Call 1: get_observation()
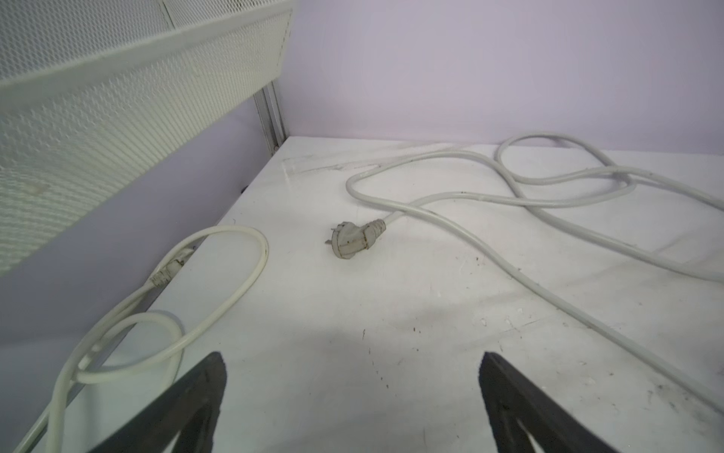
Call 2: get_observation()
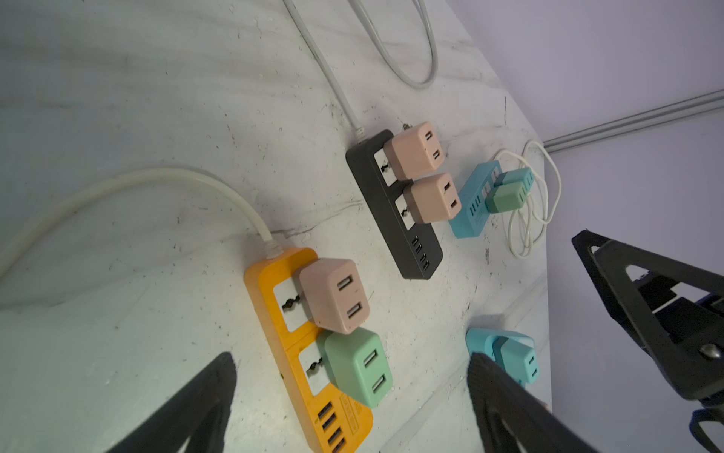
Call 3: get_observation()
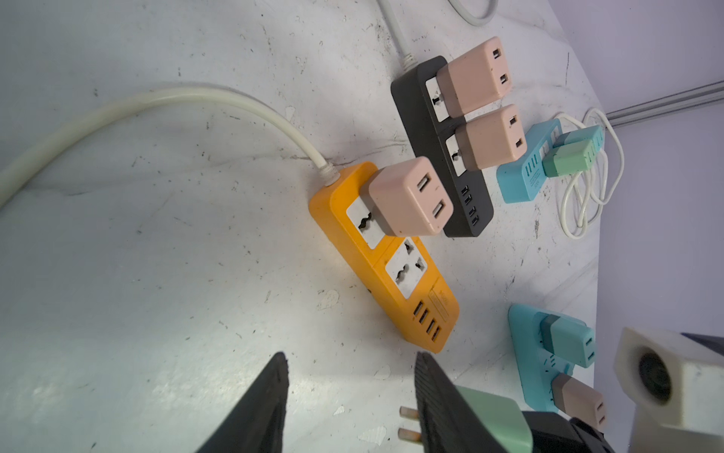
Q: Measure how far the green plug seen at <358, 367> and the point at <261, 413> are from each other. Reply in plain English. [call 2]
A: As the crow flies, the green plug seen at <358, 367> to the point at <261, 413> is 9.4 centimeters.
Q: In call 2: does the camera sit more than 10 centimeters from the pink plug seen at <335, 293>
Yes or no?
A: yes
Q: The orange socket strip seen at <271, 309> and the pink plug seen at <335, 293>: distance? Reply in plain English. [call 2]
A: distance from the orange socket strip seen at <271, 309> to the pink plug seen at <335, 293> is roughly 5.1 centimeters
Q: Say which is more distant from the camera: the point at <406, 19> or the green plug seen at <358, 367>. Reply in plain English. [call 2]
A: Ranking the point at <406, 19> and the green plug seen at <358, 367> by depth, the farther comes out as the point at <406, 19>.
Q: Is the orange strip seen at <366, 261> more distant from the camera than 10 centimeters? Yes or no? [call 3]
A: yes
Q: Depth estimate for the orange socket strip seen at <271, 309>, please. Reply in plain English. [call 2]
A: The orange socket strip seen at <271, 309> appears at a camera distance of 17.4 centimeters.
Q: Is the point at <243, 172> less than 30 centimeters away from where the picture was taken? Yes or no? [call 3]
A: yes
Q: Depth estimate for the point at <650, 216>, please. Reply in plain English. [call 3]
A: Seen from the camera, the point at <650, 216> lies at a depth of 60.0 centimeters.
